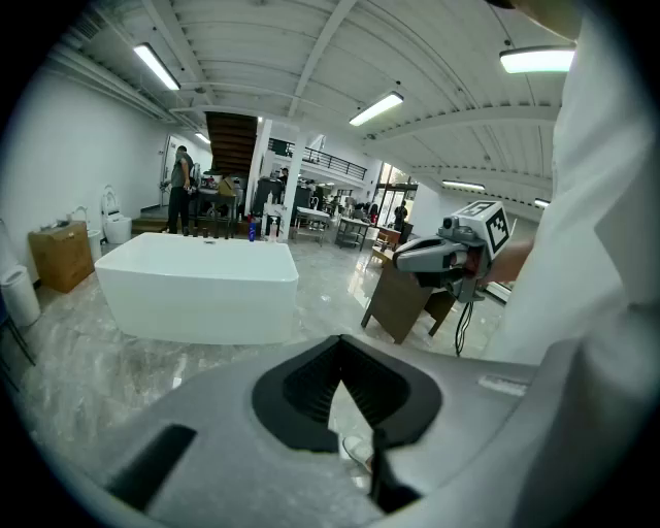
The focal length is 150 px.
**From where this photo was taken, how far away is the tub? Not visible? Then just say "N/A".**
71 centimeters

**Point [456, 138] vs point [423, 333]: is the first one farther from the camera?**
yes

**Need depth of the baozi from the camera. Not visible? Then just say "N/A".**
N/A

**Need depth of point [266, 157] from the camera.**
383 centimeters

